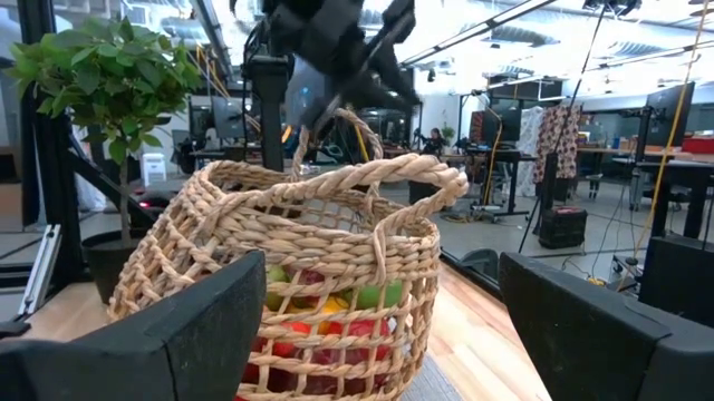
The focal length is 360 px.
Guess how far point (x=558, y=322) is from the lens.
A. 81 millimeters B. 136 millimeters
A

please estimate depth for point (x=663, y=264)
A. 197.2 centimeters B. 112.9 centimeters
A

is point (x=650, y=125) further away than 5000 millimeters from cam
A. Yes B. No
B

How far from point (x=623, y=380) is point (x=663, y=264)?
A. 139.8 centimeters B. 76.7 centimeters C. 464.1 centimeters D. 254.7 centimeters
D

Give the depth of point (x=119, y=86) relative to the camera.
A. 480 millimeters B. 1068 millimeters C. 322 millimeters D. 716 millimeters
A

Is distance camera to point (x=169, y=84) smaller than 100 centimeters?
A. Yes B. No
A

